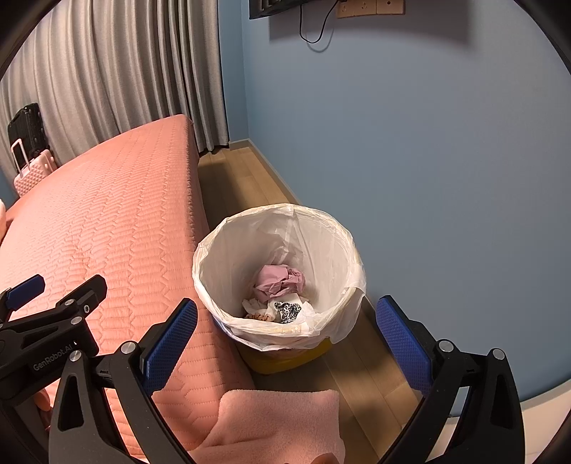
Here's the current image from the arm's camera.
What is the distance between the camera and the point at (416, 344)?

The distance between the camera and the point at (416, 344) comes out to 0.068 m.

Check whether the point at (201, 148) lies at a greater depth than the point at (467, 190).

Yes

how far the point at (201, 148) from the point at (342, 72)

The estimated distance from the point at (342, 72) to the point at (201, 148) is 1.461 m.

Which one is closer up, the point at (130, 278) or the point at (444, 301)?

Of the point at (130, 278) and the point at (444, 301), nearest the camera position is the point at (130, 278).

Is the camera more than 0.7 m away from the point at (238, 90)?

Yes

